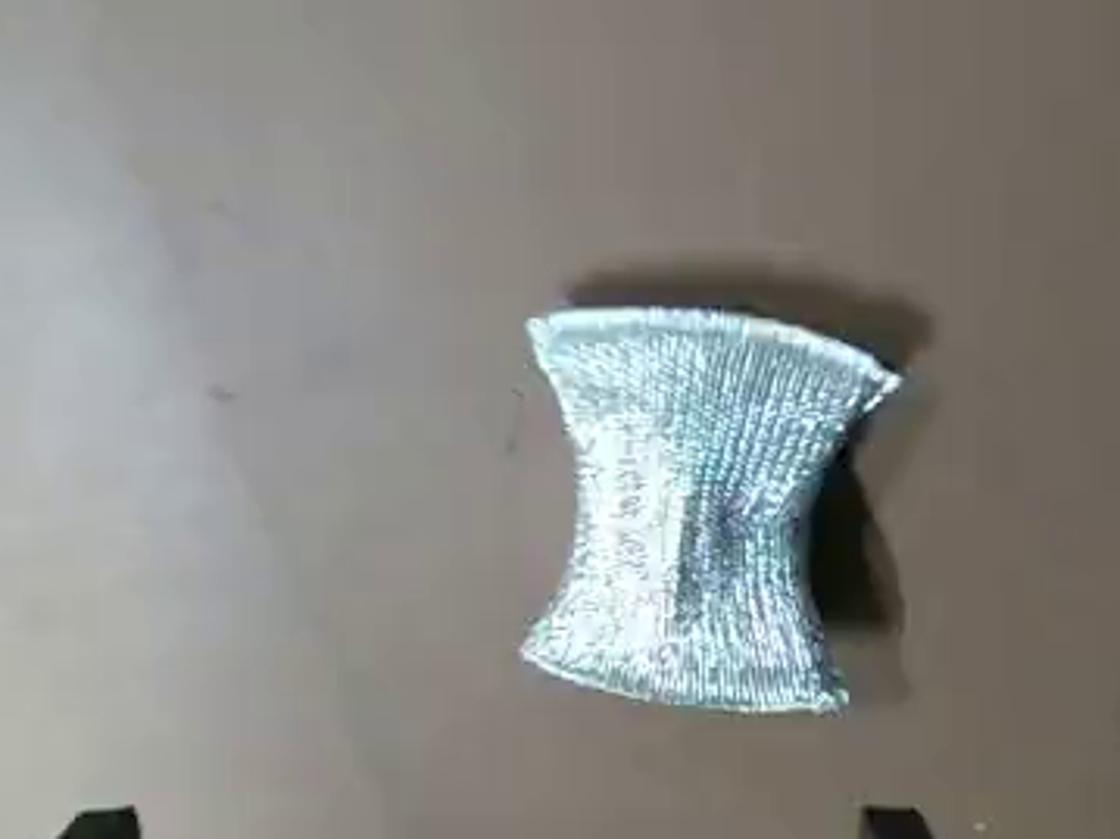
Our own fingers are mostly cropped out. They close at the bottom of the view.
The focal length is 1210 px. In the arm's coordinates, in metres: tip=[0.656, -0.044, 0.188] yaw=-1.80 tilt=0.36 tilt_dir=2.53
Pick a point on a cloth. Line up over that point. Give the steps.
Cloth: pixel (700, 509)
Spot straight below the gripper: (642, 310)
Error right in the picture ~ 0.017 m
Error up in the picture ~ -0.057 m
Picture right, in the arm's axes = (cos(yaw), sin(yaw)) = (cos(-1.80), sin(-1.80)) = (-0.227, -0.974)
Picture up, in the arm's axes = (-sin(yaw), cos(yaw)) = (0.974, -0.227)
Move = error right * picture right + error up * picture up = 0.017 * (-0.227, -0.974) + (-0.057) * (0.974, -0.227) = (-0.059, -0.004) m
New position = tip + move = (0.656, -0.044) + (-0.059, -0.004) = (0.597, -0.048) m
Distance to move = sqrt((-0.059)**2 + (-0.004)**2) = 0.059 m
Lined up before moving (within 0.02 m)? 0.059 >= 0.02, so no
